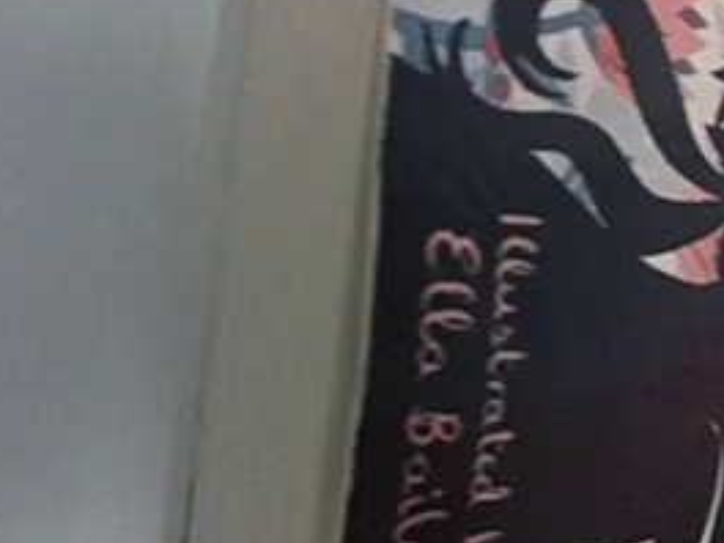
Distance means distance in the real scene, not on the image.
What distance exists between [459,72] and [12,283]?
4.9 centimetres

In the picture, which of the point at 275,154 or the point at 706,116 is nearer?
the point at 275,154

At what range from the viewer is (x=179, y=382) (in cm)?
10.3

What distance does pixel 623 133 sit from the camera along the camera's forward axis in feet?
0.34

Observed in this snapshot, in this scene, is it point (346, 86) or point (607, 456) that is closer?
point (346, 86)

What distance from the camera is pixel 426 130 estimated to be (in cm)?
8.5

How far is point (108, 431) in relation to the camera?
0.10 metres

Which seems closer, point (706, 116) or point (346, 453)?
point (346, 453)

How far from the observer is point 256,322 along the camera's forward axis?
0.313 ft

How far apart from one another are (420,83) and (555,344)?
1.33 inches

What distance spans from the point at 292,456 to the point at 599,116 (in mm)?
50

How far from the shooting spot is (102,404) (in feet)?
0.32

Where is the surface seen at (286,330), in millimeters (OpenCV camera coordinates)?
(-7, 6, 90)

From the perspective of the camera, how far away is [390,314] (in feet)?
0.28

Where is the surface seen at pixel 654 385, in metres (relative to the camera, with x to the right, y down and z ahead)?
(0.037, 0.014, 0.115)

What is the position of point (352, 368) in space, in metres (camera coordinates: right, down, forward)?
(-0.001, 0.009, 0.083)

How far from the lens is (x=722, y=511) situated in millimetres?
134

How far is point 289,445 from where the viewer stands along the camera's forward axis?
0.09 metres

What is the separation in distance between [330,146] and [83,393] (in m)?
0.04
